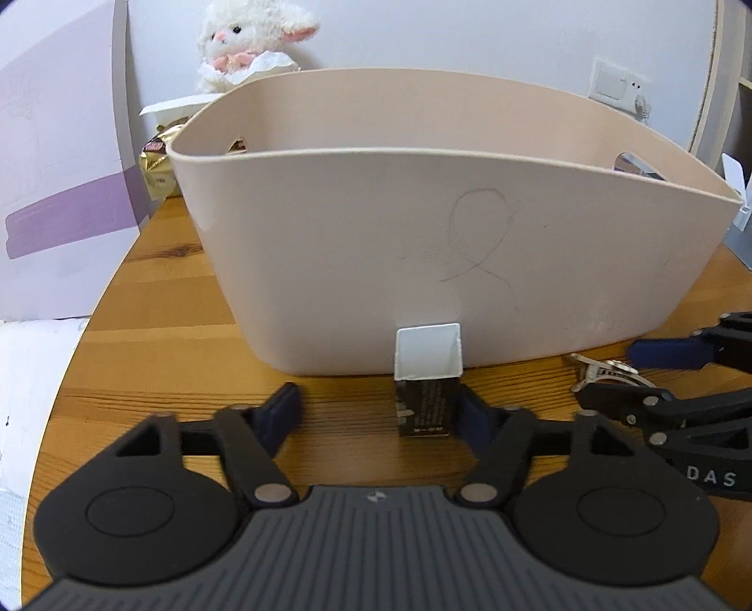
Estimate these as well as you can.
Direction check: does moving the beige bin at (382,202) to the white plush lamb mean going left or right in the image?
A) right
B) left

B

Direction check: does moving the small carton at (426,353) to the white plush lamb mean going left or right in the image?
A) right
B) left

B

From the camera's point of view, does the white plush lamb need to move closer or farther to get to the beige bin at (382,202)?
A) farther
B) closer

B

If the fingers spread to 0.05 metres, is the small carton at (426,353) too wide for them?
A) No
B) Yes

A

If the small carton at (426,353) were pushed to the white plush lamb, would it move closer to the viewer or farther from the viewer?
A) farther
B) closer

A

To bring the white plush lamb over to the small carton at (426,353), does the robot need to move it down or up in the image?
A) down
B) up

A

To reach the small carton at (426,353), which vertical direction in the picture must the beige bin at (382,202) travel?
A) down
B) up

A

